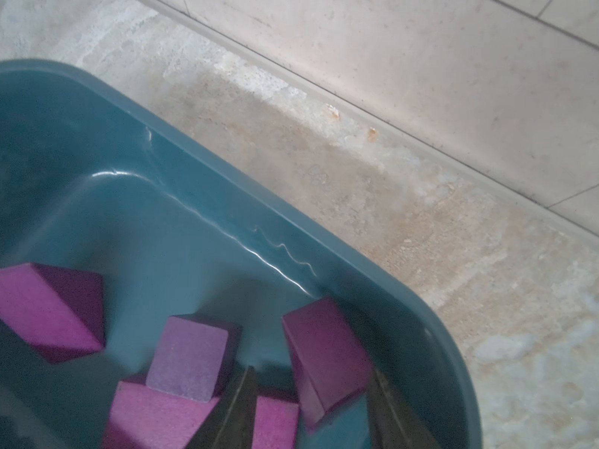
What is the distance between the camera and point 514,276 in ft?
0.504

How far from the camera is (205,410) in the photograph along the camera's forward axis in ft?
0.398

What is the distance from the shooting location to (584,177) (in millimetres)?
146

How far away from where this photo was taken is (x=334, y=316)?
0.415 feet

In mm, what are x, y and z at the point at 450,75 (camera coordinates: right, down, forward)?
(88, -80, 144)

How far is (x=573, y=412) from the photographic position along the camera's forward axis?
13.3 centimetres

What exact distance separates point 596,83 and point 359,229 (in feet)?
0.424

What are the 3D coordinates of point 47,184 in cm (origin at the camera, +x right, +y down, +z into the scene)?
(-14.9, -2.2, 15.8)

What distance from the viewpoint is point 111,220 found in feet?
0.544

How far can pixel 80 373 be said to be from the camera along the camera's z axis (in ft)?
0.468

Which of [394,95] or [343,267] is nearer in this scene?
[343,267]

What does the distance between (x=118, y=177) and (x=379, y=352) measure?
0.629 ft

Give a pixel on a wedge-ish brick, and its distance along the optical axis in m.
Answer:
(324,342), 0.117 m

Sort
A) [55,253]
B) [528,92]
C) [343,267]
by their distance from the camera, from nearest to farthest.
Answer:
1. [343,267]
2. [528,92]
3. [55,253]

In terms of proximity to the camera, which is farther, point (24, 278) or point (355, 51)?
point (355, 51)

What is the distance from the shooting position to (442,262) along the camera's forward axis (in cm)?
15.7

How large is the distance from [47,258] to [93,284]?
3.8 cm

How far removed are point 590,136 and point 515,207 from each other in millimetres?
51
